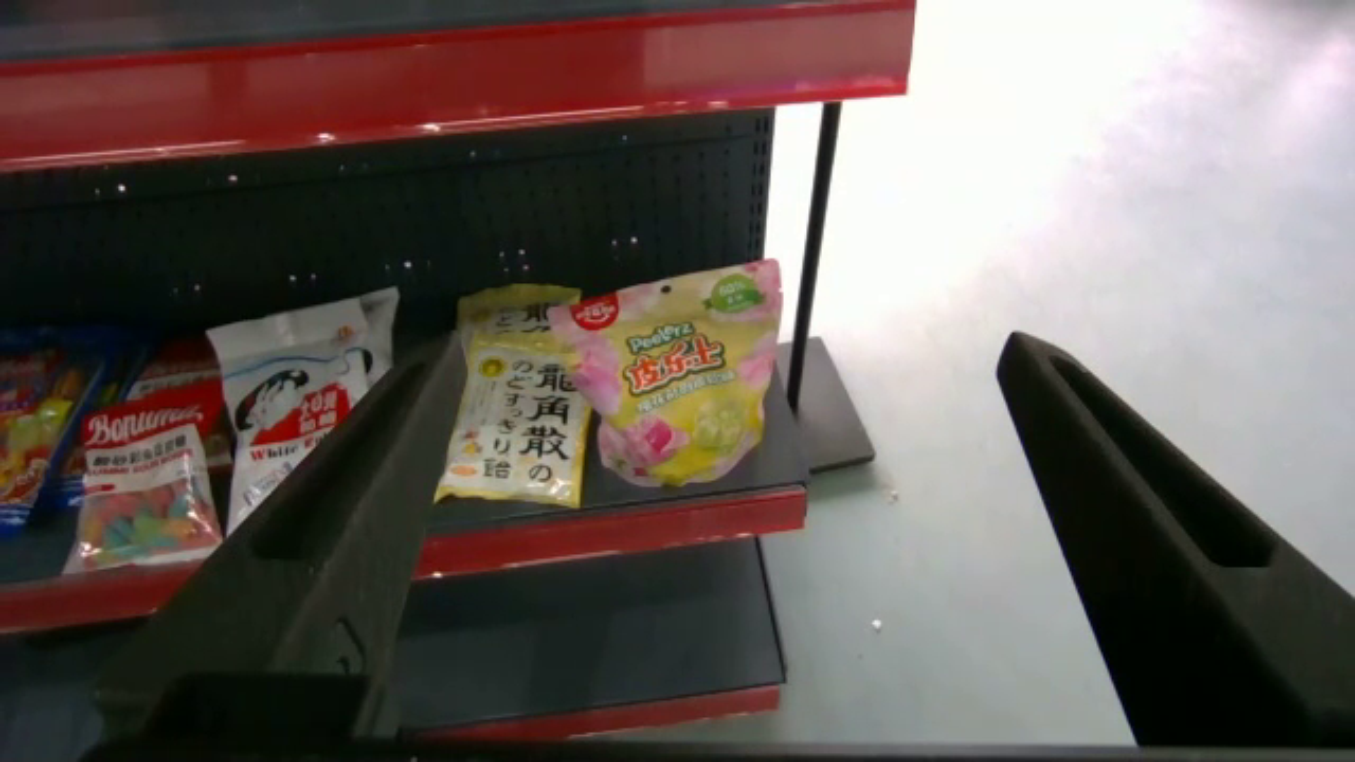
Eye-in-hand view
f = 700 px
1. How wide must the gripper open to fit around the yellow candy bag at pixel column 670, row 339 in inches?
6.0
